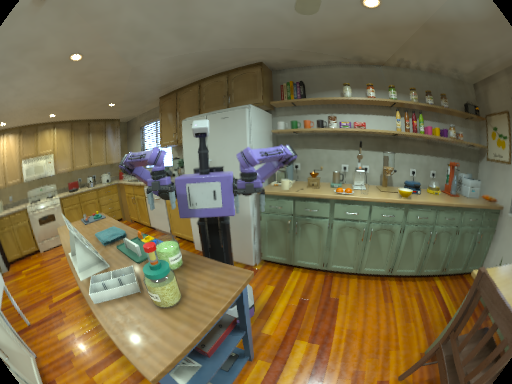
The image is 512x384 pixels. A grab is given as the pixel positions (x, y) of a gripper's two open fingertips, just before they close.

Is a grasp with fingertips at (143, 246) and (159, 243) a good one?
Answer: No

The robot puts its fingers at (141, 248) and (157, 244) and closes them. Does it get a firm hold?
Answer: No

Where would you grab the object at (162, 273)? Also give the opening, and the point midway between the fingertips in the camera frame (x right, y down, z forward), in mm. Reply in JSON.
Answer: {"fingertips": [[143, 256], [160, 252]], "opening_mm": 61, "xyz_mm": [-331, 199, 496]}

